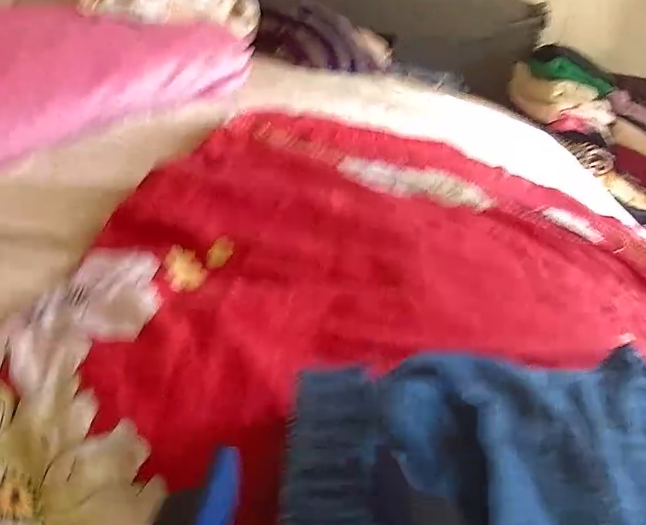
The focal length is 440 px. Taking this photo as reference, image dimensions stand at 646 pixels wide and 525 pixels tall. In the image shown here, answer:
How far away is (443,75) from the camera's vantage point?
183.6 centimetres

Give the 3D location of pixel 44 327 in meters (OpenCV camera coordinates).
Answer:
(-0.157, 0.030, 0.212)

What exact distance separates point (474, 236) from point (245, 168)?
0.234 m

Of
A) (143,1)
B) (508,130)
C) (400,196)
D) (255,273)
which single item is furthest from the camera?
(508,130)

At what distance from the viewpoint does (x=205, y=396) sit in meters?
0.203

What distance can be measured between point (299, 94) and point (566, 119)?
119.1 cm

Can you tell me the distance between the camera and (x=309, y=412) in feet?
0.517

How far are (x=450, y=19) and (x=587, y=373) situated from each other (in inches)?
79.81

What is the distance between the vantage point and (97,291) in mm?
242

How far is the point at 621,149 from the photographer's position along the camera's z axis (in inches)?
59.88

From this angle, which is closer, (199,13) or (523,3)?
(199,13)

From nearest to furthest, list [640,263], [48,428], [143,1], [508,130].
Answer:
[48,428]
[640,263]
[143,1]
[508,130]

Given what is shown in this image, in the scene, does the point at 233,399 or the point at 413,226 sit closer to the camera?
the point at 233,399

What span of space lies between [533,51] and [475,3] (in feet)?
1.175

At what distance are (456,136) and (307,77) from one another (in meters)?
0.503

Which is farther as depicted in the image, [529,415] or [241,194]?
[241,194]

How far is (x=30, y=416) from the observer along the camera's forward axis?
16.9 centimetres

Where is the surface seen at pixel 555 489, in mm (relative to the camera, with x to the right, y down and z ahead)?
(126, 113, 187)

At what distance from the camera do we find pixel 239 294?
0.286 m

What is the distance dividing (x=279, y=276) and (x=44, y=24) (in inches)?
25.15

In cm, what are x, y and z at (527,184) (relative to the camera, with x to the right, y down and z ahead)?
(35.2, -14.8, 70.5)

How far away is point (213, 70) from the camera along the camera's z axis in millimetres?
784

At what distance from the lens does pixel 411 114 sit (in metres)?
1.052
